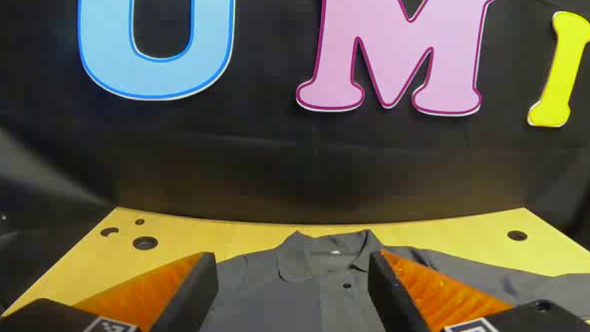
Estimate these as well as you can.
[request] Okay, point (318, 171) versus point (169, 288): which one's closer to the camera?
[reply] It's point (169, 288).
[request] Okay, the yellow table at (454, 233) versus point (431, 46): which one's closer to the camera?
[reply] It's point (431, 46).
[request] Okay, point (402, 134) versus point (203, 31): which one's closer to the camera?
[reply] It's point (203, 31).
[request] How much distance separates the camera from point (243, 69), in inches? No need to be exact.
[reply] Around 19 in.
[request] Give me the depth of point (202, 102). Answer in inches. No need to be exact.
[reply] That's 21 in.
